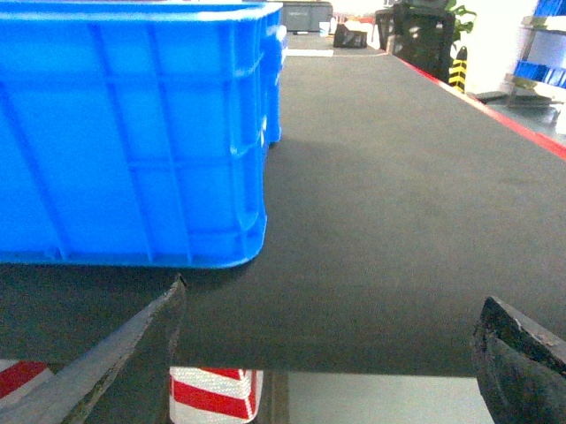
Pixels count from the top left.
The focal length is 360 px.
Q: Point 286,322 — depth? In meters, please. Return JSON.
A: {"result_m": 0.240}
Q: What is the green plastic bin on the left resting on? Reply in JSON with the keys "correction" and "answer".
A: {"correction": "The bin on the left is blue, not green.", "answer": "It is resting on a dark, flat surface."}
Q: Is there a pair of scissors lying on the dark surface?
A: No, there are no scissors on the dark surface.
Q: Find the distance between the box @ 133,133 and point 338,135. In meters, please. Return JSON.
A: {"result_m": 0.413}
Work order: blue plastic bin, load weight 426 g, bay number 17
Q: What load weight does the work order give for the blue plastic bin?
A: The work order gives a load weight of 426 g.
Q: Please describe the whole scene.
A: A large blue plastic bin stands on the left of a long, dark surface, with more blue containers behind it and in the background on the right. The dark tips of a gripper show at the bottom corners, and something with red and white stripes is visible below the near edge of the surface. Farther back there are a yellow and black striped post and some green leaves.
